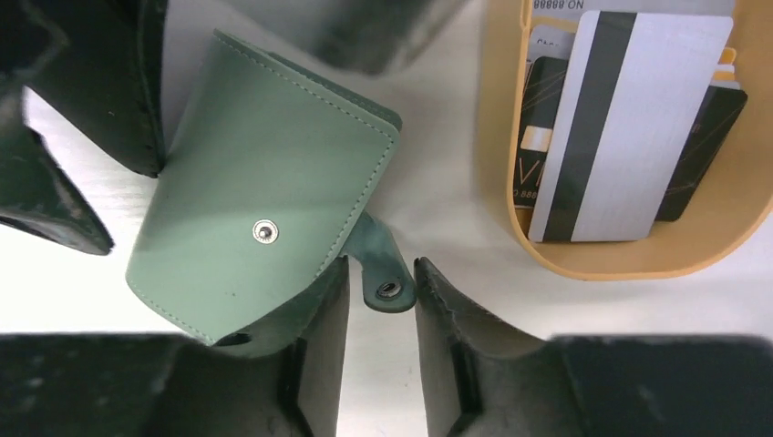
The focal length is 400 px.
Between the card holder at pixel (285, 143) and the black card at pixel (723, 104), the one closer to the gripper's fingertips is the card holder.
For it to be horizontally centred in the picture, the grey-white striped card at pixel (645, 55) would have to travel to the left.
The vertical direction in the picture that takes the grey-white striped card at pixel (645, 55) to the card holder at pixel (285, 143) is down.
